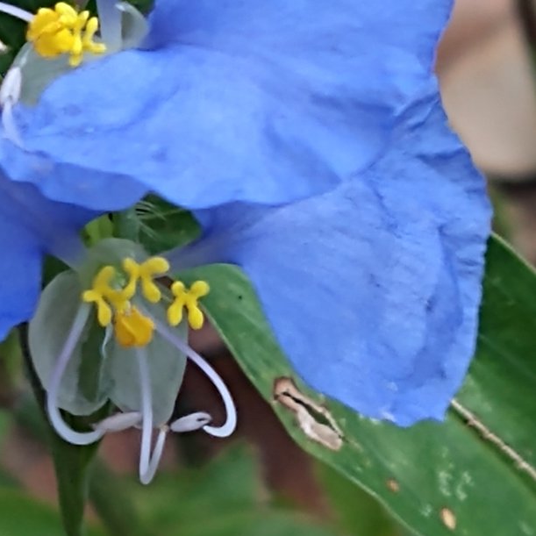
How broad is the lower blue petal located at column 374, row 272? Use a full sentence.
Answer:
The lower blue petal located at column 374, row 272 is roughly 1.0 cm across.
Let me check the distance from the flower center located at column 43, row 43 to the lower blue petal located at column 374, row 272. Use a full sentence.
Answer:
The flower center located at column 43, row 43 and the lower blue petal located at column 374, row 272 are 1.4 cm apart.
